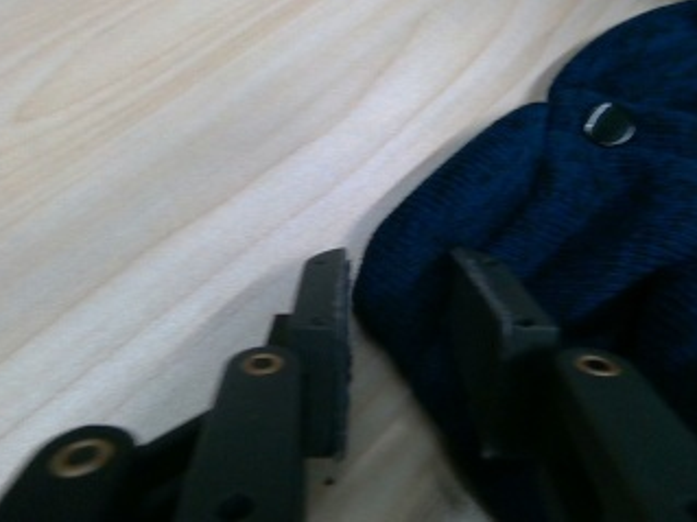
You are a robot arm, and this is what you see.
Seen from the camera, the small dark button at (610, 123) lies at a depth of 11.3 centimetres.
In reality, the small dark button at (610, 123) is 1.1 centimetres wide.
